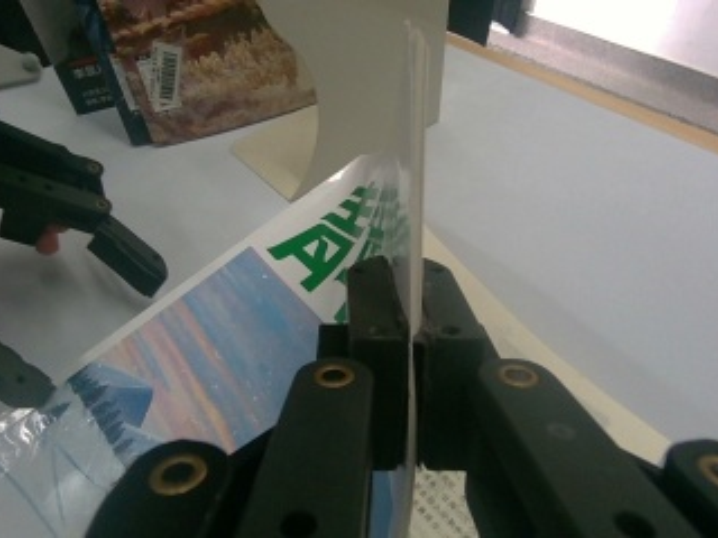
### Does the magazine seen at (203, 346) appear closer to the camera than the bookend seen at (348, 101) in this picture? Answer yes or no.
yes

### The spot at pixel (68, 258) closer than the spot at pixel (434, 489)? Answer yes or no.
no

### Q: distance between the spot at pixel (413, 368) and the bookend seen at (348, 101) in cm? Leave out the unit.
24.0

### In three-dimensional space, how far apart are the spot at pixel (557, 229) and the spot at pixel (436, 68) in cm? Leave out the unit.
13.4

